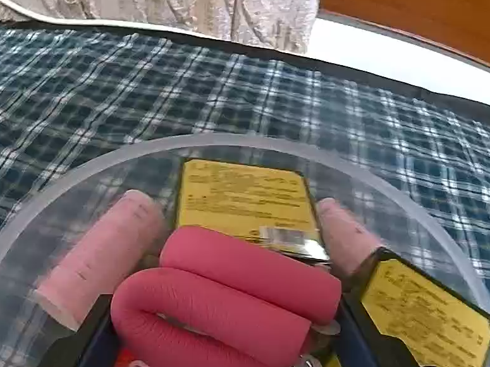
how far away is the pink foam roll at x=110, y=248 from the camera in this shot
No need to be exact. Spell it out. sixteen centimetres
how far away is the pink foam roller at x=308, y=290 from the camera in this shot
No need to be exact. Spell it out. ten centimetres
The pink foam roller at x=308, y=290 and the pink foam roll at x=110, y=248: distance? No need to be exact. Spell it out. nine centimetres
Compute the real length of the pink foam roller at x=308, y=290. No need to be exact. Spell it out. five centimetres
